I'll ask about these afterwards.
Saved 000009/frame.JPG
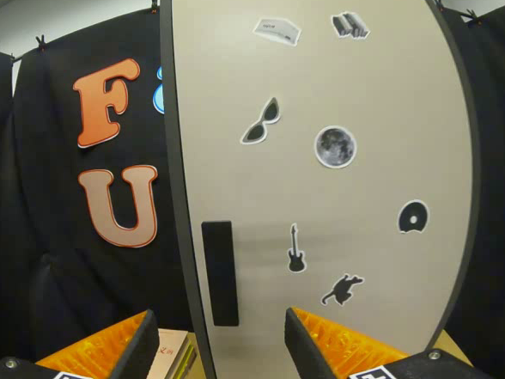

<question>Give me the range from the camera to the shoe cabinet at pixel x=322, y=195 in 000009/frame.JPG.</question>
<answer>roughly 29.7 centimeters</answer>
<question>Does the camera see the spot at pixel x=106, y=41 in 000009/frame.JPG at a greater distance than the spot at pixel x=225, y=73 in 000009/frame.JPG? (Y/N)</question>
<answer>Y</answer>
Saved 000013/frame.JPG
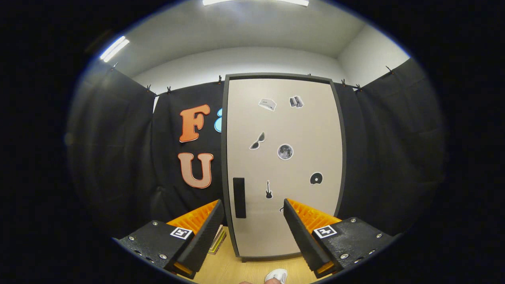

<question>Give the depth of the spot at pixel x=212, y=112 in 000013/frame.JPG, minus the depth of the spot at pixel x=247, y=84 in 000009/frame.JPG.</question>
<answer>61.8 centimeters</answer>
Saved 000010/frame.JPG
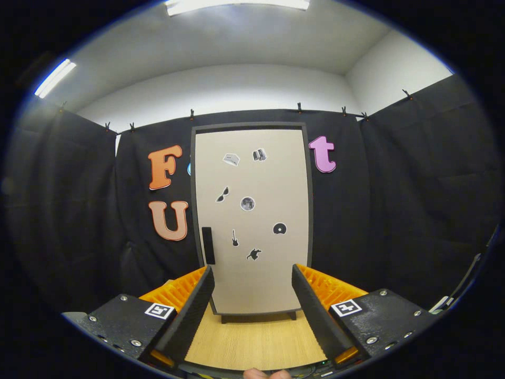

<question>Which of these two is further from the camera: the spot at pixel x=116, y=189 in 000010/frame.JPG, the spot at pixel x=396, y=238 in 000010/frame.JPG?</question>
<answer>the spot at pixel x=116, y=189 in 000010/frame.JPG</answer>
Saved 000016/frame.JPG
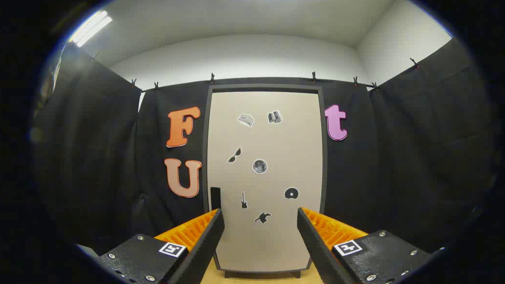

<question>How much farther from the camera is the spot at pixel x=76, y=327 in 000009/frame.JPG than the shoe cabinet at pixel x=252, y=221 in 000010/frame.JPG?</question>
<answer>27.9 centimeters</answer>
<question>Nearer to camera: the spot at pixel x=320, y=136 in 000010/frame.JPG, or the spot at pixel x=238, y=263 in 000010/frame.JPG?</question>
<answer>the spot at pixel x=238, y=263 in 000010/frame.JPG</answer>
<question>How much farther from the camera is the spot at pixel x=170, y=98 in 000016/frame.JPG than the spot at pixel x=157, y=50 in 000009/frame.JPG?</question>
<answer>30.9 centimeters</answer>
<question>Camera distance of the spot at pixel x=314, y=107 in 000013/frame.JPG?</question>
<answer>roughly 33.8 centimeters</answer>
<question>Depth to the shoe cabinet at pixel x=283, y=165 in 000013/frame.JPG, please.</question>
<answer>roughly 32.9 centimeters</answer>
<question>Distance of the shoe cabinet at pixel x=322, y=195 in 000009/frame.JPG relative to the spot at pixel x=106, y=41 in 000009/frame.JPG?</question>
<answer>roughly 99.9 centimeters</answer>
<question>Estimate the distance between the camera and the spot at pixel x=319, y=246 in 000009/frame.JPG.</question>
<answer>roughly 30.4 centimeters</answer>
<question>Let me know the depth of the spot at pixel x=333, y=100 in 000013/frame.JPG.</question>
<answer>roughly 34.2 centimeters</answer>
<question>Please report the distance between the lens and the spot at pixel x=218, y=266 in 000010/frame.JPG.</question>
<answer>roughly 50.9 centimeters</answer>
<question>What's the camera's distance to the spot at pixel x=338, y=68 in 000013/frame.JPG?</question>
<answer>roughly 113.1 centimeters</answer>
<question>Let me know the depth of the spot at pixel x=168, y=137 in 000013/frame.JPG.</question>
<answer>roughly 89.8 centimeters</answer>
